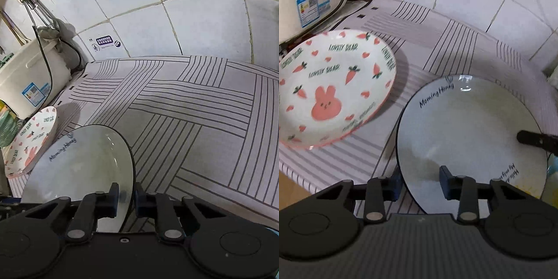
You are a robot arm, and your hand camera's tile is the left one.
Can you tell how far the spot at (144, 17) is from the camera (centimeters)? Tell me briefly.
Depth: 26.6 cm.
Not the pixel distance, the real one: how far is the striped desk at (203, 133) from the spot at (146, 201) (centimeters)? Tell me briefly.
Around 11.5 cm, point to point.
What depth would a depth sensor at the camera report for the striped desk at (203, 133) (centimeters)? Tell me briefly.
17.6 cm, roughly.
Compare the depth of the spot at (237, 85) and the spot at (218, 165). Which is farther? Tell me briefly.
The spot at (237, 85) is more distant.
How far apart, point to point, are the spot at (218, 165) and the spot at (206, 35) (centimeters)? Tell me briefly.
Somewhere around 23.4 cm.
